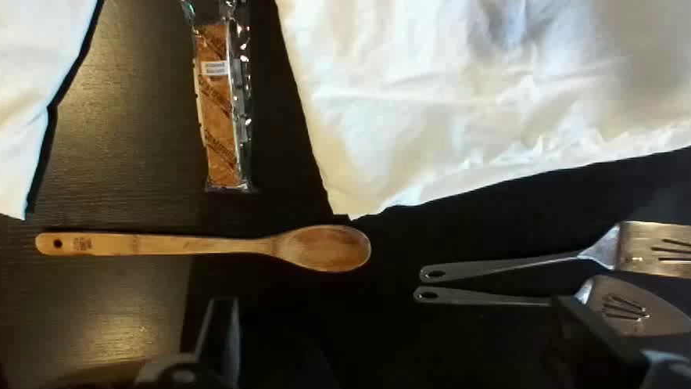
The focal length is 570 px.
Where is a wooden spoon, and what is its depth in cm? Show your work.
Location: (323, 246)
Edges: (37, 248), (370, 248)
Size in pixels = 370 - 37 = 333 px
Physical size ≈ 30.4 cm
Distance = focal length * physical size / size in pixels = 570 * 30.4 / 333 = 52.0 cm
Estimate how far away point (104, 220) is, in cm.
51.6
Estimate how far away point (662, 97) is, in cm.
44.7
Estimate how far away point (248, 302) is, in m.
0.557
